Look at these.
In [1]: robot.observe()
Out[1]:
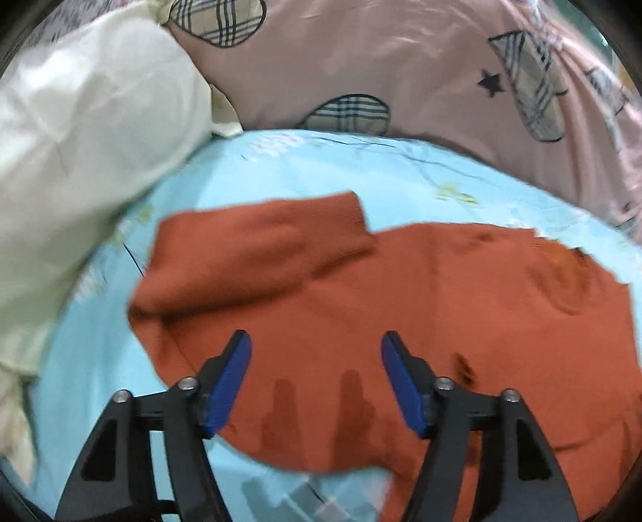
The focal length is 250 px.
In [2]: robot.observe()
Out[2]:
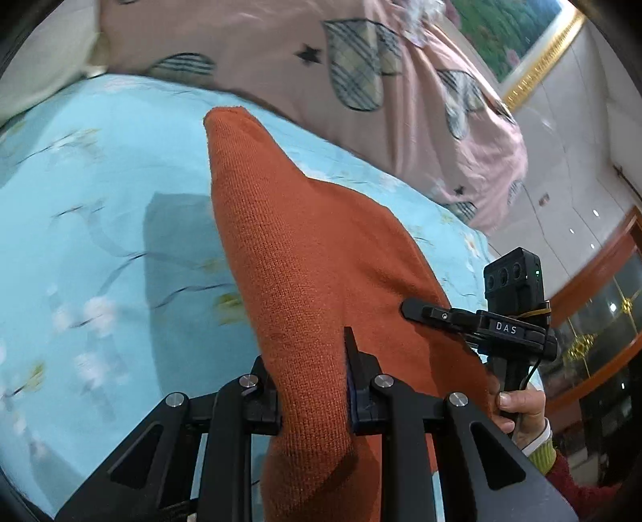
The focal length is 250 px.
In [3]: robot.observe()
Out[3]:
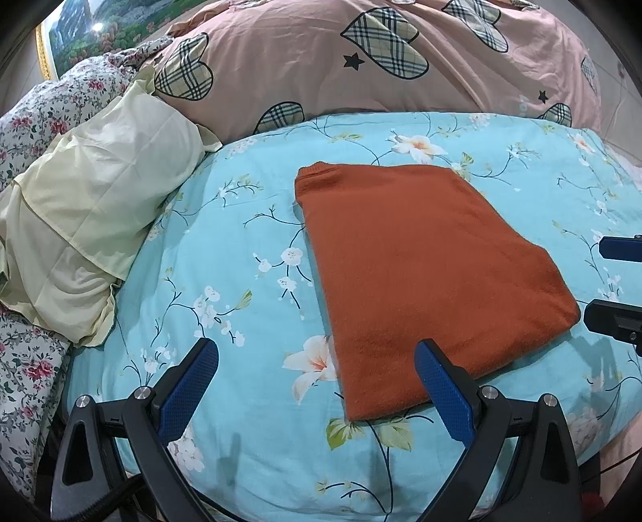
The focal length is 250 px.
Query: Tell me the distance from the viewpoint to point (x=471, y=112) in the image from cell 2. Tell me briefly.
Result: Roughly 0.447 m from the viewpoint.
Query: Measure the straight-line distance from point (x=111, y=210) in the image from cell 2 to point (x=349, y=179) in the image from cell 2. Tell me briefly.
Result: approx 0.385 m
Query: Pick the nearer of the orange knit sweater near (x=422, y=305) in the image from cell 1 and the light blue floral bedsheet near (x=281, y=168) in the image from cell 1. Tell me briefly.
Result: The orange knit sweater is closer.
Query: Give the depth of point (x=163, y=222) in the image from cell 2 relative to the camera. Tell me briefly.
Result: 0.188 m, roughly.
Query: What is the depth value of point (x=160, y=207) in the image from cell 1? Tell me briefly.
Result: It's about 0.232 m away.
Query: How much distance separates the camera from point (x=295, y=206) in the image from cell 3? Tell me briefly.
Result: The depth is 0.359 m.
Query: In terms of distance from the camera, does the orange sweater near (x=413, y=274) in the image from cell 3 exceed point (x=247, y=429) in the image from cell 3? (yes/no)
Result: Yes.
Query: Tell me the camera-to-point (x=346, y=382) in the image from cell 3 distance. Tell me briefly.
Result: It's 0.173 m away.
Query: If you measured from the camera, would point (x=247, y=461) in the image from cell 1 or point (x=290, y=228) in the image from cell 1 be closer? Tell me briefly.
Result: Point (x=247, y=461) in the image from cell 1.
